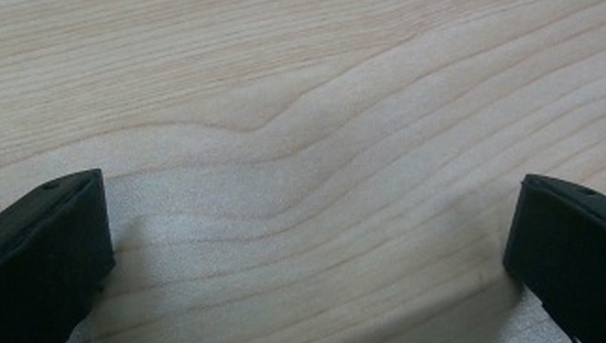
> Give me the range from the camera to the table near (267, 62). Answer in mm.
127mm
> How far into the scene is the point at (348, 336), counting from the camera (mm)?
95mm
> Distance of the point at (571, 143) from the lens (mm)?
123mm
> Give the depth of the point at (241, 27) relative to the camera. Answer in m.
0.133m
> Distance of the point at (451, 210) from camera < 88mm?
no
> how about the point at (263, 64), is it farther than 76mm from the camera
yes
